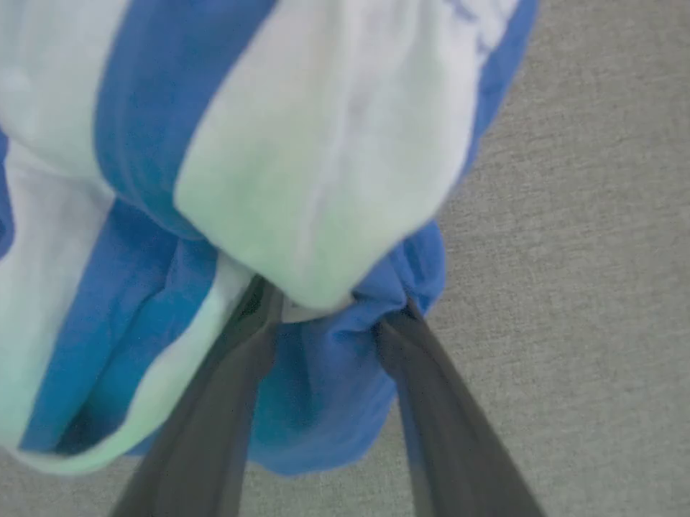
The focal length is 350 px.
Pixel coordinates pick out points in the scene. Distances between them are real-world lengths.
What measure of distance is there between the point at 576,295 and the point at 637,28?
0.085 metres

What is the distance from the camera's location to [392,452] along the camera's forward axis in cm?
12.4

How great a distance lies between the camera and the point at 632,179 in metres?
0.114

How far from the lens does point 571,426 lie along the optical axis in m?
0.126

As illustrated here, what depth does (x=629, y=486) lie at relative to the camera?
13.2cm

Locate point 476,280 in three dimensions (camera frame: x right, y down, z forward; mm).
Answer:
(41, 7, 116)

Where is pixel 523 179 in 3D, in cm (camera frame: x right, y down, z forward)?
(5.5, -2.5, 11.2)

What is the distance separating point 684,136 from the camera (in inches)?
4.45

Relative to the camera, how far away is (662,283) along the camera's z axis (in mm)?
119

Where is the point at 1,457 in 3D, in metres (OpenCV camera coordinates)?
(-0.142, 0.084, 0.128)

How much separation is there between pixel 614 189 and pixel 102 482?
0.687ft

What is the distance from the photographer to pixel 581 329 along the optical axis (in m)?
0.120

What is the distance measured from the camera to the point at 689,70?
111mm

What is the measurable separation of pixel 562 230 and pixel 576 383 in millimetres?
52

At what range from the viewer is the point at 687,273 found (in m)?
0.119

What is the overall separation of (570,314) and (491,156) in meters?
0.058

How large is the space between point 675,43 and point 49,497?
28.1cm

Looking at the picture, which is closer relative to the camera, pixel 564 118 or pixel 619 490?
pixel 564 118

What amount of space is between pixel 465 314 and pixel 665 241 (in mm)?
68
